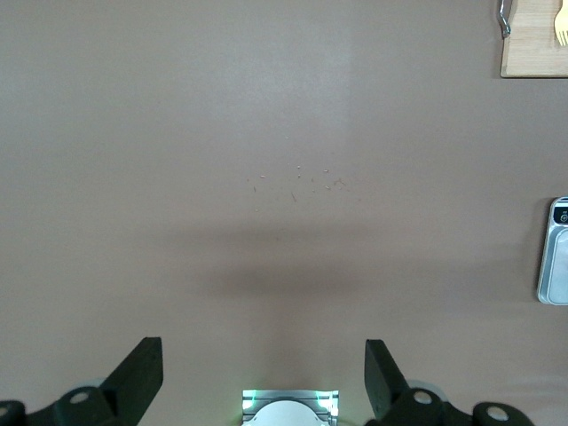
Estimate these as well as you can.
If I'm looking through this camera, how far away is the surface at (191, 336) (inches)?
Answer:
I'd estimate 26.3 inches.
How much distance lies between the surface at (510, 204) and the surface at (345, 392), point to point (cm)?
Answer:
They're about 48.4 centimeters apart.
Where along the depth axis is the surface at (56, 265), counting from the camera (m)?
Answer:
The surface at (56, 265) sits about 0.632 meters away.
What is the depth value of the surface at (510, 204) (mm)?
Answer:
Estimated at 616 millimeters.
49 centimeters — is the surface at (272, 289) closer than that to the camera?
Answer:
Nope
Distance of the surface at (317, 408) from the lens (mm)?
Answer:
The depth is 708 millimeters.
